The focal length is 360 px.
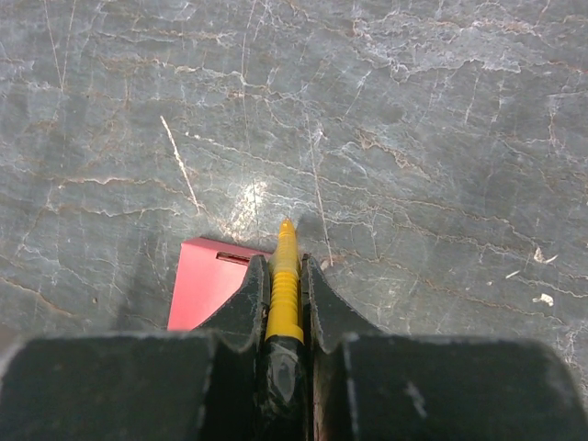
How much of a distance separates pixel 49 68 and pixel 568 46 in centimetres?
31.9

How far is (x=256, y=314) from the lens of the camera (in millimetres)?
90

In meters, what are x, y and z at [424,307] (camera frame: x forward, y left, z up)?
(0.212, -0.078, -0.051)

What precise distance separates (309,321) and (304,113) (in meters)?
0.15

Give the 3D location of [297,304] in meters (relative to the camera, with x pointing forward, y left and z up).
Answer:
(0.104, -0.001, -0.024)

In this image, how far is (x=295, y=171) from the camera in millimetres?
219

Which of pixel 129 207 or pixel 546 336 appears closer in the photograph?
pixel 546 336

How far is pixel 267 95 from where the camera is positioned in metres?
0.22

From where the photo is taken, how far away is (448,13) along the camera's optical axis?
0.20 m

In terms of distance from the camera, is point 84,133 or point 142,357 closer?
point 142,357

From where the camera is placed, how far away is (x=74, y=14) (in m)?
0.24

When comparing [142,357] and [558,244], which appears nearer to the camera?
[142,357]

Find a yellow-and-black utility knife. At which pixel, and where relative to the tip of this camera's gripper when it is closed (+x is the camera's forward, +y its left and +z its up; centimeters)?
(285, 294), offset (-4.2, 0.0, -0.4)

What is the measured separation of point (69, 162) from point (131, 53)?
3.30 inches

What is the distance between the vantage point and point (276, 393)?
75 millimetres

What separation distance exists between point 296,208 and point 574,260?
0.524 ft

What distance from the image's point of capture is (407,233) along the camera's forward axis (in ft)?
0.69

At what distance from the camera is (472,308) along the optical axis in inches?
8.17
